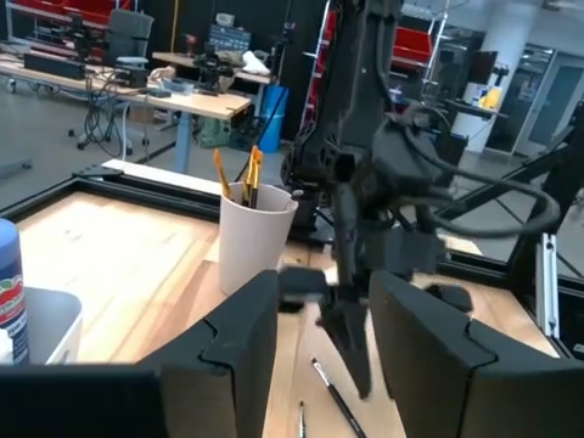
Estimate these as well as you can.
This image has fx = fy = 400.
camera depth of pixel (430, 329):
0.07 m
pixel (281, 37) distance from lens:
4.11 m
pixel (358, 217) range from camera:
0.34 m
pixel (426, 27) depth:
4.35 m
pixel (43, 122) compared to pixel (540, 94), nearer:
pixel (43, 122)
pixel (573, 225) depth from viewpoint:
4.11 m
pixel (426, 27) to pixel (540, 94) dist:
1.60 m
